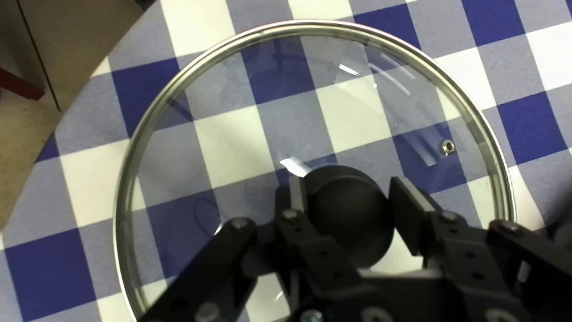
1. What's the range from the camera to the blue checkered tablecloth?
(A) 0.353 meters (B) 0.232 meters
B
